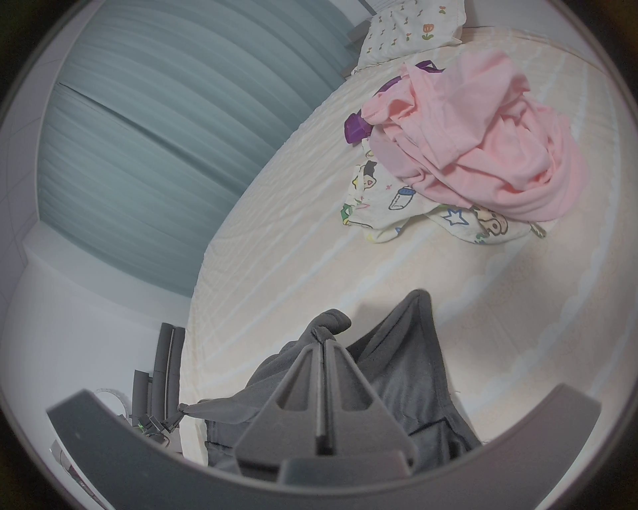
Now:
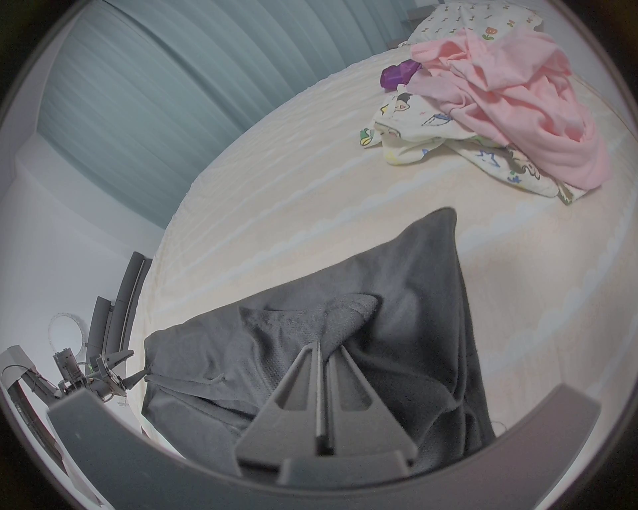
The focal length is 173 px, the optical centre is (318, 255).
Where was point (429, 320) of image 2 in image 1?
[414, 387]
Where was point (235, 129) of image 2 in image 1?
[231, 195]
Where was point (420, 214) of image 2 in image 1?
[403, 294]
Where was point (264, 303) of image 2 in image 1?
hidden
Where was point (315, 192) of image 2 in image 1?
[317, 277]
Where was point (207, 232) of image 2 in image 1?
[234, 311]
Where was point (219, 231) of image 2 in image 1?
[245, 312]
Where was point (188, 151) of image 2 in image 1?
[193, 222]
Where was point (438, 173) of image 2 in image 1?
[413, 247]
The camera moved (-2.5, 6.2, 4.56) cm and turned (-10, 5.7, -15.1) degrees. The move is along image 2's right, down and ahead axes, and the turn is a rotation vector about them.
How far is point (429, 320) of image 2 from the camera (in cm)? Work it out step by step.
In image 1: (414, 387)
Lens distortion: too large to triangulate
Depth by eye ≈ 8.4 cm
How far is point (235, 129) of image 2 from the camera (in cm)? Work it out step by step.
In image 1: (231, 195)
Lens distortion: too large to triangulate
Depth by eye ≈ 109.1 cm
